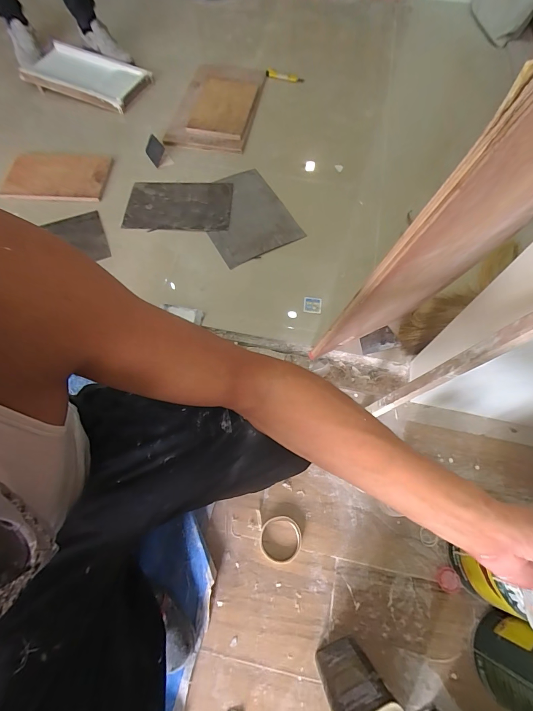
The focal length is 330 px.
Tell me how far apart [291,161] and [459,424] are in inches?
38.10

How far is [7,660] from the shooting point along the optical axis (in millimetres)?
296

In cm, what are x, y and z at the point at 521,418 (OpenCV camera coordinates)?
(60.5, 15.0, 79.0)

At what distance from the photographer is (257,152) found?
115.6 cm

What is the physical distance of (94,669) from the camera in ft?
0.99

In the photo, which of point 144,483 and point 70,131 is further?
point 70,131

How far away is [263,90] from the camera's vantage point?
1296mm

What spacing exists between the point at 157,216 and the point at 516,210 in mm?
919

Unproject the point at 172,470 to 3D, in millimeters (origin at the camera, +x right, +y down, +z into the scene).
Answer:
(-112, 138, 397)

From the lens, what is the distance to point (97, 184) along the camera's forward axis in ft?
3.49

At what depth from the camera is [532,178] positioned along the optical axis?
1.195ft

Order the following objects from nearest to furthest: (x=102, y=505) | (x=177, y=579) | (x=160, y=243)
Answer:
(x=102, y=505) → (x=177, y=579) → (x=160, y=243)

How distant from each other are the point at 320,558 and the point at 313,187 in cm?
110.1

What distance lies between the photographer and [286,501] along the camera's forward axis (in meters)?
0.73

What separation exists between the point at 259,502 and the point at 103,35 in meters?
1.76

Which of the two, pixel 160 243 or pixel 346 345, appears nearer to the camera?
pixel 346 345

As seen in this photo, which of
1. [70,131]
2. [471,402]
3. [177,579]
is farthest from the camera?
[70,131]

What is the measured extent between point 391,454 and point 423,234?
0.24 metres

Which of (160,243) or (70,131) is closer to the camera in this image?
(160,243)

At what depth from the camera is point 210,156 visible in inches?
45.18

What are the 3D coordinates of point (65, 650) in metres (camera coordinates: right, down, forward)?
(-0.186, 0.272, 0.307)

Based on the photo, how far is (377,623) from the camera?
25.43 inches

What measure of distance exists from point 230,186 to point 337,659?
121.8cm
